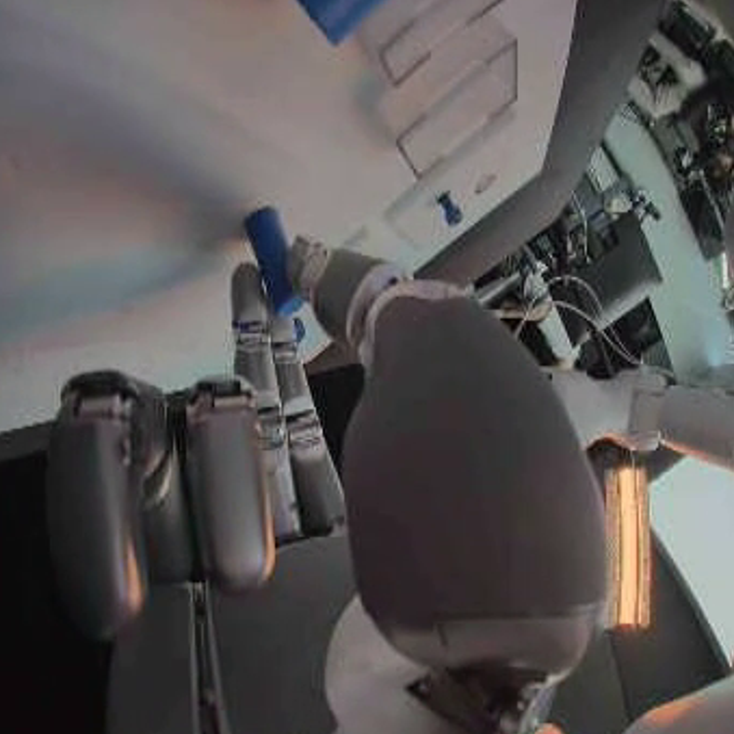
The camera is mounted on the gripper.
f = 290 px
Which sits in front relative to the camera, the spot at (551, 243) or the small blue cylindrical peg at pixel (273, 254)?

small blue cylindrical peg at pixel (273, 254)

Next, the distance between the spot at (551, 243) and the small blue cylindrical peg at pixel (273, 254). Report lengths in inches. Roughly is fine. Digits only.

37

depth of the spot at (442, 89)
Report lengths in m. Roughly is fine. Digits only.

0.10

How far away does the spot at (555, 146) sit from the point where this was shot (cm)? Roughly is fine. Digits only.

24

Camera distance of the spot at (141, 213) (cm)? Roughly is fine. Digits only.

9

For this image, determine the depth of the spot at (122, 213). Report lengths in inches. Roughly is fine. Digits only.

3

